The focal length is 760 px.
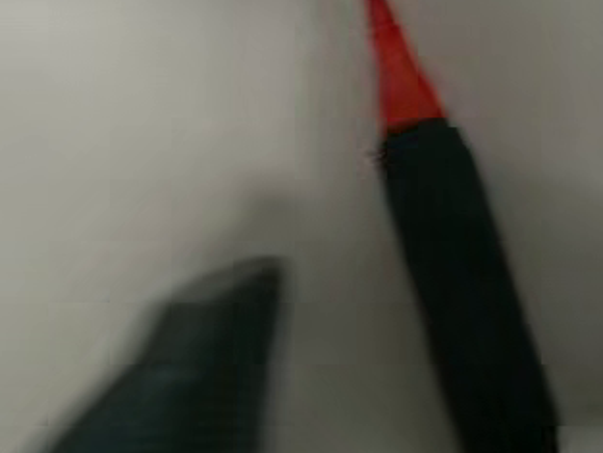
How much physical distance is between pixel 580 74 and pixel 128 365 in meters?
0.074

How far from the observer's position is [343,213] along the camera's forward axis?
4.27 inches

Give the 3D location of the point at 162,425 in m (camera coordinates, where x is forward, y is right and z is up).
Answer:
(0.070, -0.012, -0.018)

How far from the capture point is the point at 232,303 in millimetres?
90

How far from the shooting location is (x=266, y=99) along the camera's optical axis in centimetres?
11.6

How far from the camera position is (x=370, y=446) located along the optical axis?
98 millimetres

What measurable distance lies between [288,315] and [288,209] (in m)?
0.015

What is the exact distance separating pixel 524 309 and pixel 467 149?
0.075 ft

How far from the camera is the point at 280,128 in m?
0.114

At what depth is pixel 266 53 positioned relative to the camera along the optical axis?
0.118m

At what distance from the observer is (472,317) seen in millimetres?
94

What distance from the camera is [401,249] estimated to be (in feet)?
0.330

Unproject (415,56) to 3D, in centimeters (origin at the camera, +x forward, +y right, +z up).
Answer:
(11.2, 1.7, 2.5)

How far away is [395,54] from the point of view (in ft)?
0.357

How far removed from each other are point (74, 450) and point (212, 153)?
0.177 ft

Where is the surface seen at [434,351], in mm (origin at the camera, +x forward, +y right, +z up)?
(96, 17, -16)

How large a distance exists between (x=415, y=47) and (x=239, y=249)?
0.040m
